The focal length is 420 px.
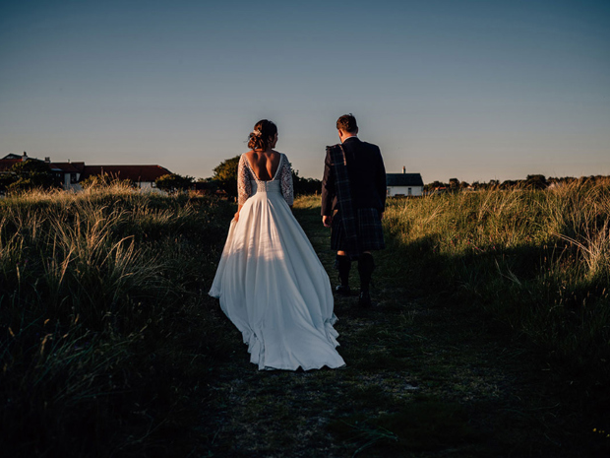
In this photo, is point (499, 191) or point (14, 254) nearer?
point (14, 254)

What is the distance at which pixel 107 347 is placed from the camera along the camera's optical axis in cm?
286

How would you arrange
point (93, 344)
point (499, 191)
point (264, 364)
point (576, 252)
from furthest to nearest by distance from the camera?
1. point (499, 191)
2. point (576, 252)
3. point (264, 364)
4. point (93, 344)

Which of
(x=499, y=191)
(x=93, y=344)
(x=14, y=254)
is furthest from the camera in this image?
(x=499, y=191)

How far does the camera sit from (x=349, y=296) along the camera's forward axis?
6.39 metres

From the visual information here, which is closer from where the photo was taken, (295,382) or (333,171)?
(295,382)

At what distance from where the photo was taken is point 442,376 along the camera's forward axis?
3.47 meters

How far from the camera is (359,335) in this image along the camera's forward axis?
462 cm

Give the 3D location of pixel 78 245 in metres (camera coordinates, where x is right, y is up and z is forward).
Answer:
(-2.51, -0.18, 4.67)

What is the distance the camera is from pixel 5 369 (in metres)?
2.24

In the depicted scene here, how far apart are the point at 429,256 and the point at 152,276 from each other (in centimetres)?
469

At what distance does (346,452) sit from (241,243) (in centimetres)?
317

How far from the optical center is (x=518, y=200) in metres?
8.59

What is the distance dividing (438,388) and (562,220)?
4.49 meters

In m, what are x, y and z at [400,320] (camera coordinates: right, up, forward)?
(1.16, -1.10, 5.07)

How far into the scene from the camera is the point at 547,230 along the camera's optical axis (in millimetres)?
6374

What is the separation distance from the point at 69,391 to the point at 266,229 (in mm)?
3076

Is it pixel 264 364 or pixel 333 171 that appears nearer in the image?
pixel 264 364

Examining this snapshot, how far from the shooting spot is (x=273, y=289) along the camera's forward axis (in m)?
4.63

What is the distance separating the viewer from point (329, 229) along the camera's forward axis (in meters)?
15.8

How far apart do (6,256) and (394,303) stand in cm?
457

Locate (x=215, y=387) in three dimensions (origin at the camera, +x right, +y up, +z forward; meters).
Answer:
(-0.70, -1.25, 3.32)

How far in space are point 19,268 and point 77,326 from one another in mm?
1602
